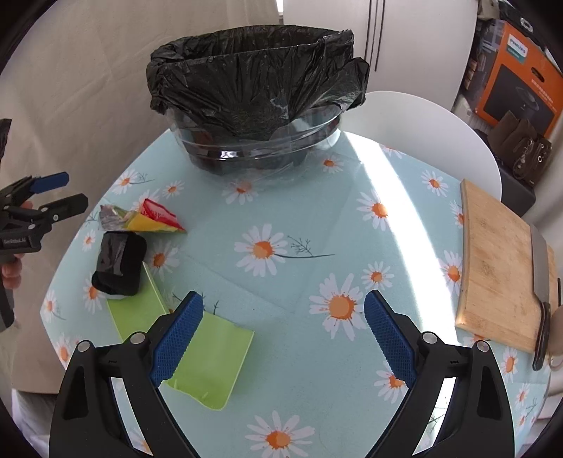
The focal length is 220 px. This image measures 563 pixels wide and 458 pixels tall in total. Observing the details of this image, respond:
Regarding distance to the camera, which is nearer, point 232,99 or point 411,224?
point 232,99

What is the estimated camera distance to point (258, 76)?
0.430ft

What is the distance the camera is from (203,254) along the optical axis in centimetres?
24.1

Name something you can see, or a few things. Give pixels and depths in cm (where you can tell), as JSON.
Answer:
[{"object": "daisy tablecloth", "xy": [302, 218], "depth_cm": 25.8}, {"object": "white chair", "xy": [422, 130], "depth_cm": 33.2}, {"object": "wooden cutting board", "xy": [499, 260]}, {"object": "cleaver", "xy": [540, 278]}, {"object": "black bag", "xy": [253, 91], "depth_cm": 14.2}, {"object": "green folded sheet", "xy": [207, 359], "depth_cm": 17.0}]

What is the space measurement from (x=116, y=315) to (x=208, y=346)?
0.134 m

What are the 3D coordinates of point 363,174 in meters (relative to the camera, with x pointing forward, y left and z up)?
(0.291, -0.120, 0.088)

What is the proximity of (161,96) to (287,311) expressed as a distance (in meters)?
0.235

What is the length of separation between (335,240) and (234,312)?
13.5 cm

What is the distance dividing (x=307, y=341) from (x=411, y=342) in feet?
0.459

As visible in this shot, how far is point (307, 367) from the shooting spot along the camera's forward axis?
0.177m

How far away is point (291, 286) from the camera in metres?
0.218

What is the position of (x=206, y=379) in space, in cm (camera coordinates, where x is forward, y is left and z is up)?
(15.6, 6.8, -13.1)

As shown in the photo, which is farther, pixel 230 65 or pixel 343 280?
pixel 343 280

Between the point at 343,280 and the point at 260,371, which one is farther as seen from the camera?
the point at 343,280

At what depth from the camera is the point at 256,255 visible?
0.237 meters

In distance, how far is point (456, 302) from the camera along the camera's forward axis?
190 millimetres

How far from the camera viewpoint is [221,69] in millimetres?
121

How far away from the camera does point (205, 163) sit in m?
0.256
